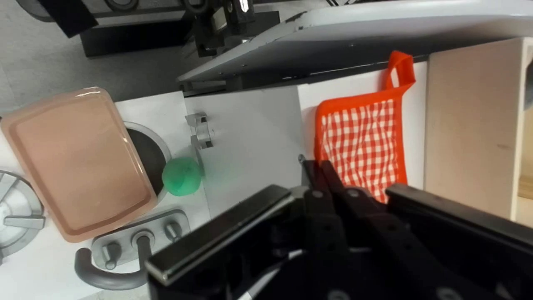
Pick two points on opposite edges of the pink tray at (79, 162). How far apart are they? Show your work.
Actual size ≈ 22.2 cm
Edge pixels: (48, 98), (113, 229)
Apparent size = sqrt((113 - 48)^2 + (229 - 98)^2) = 146 px
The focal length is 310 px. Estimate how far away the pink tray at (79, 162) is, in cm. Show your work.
Distance from the camera = focal length * actual size / apparent size = 310 * 22.2 / 146 = 47.1 cm
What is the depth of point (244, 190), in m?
0.335
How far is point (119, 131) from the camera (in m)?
0.487
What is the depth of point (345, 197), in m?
0.121
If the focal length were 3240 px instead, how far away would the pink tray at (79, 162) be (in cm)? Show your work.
Distance from the camera = focal length * actual size / apparent size = 3240 * 22.2 / 146 = 492.7 cm
